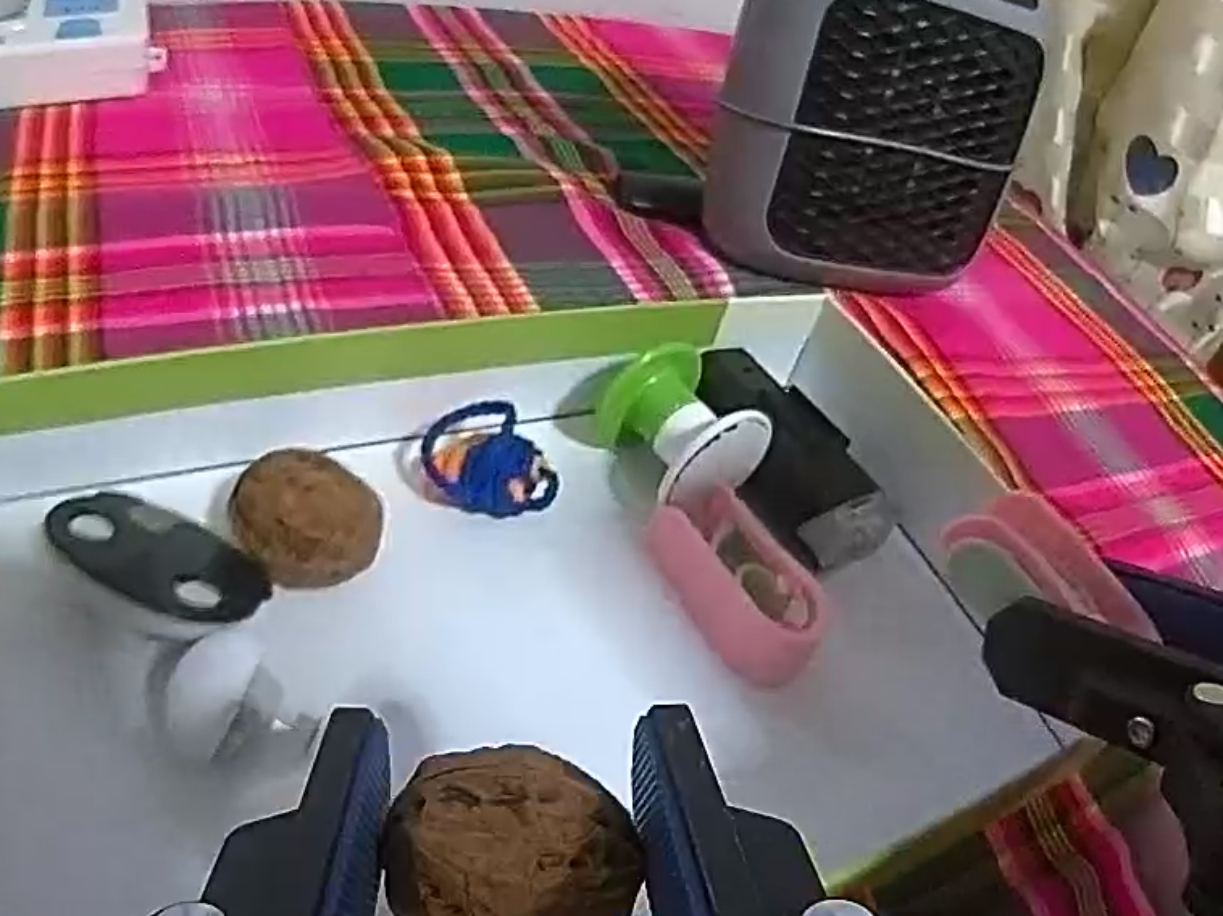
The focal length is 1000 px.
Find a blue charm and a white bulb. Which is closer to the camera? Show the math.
Blue charm: at (486, 463), depth ≈ 22.2 cm
White bulb: at (215, 699), depth ≈ 16.2 cm
Compare the depths: 16.2 < 22.2
Closer: white bulb
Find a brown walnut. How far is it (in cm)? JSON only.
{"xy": [512, 870], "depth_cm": 10.0}
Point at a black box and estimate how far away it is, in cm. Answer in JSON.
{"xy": [791, 450], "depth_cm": 24.0}
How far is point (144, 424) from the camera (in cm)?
20.8
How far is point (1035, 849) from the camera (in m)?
0.193
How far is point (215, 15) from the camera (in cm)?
44.1
